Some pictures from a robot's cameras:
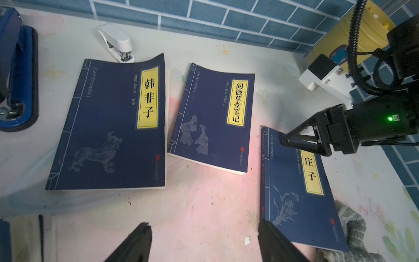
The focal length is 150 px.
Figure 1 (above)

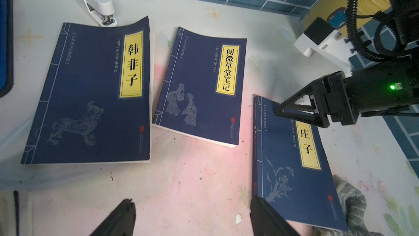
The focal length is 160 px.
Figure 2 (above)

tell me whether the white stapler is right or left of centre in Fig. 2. Left
